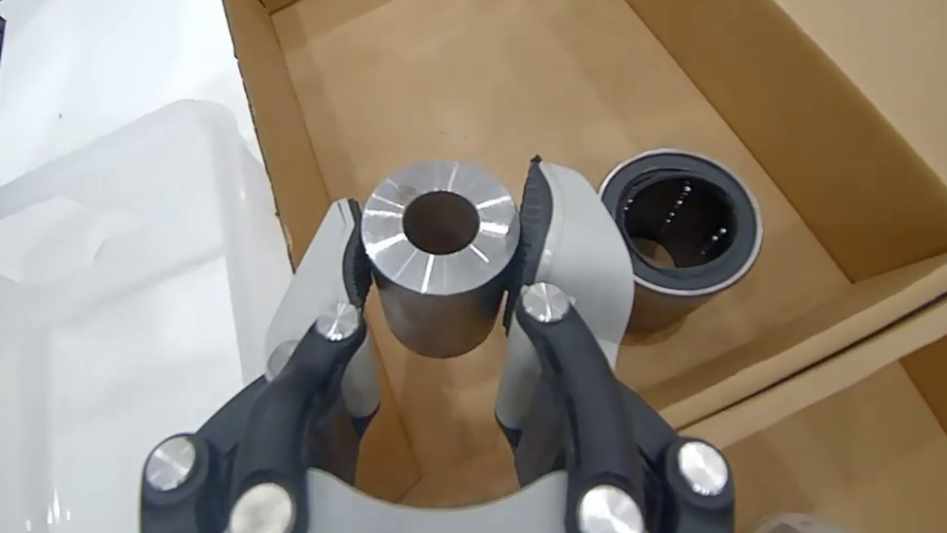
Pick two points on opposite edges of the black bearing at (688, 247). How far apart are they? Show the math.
Real size ≈ 5.1 cm
Edges: (667, 150), (701, 303)
Size in the image = √((701 - 667)² + (303 - 150)²) = 157 px
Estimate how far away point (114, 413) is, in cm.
23.4
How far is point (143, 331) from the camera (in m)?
0.249
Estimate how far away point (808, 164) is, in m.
0.184
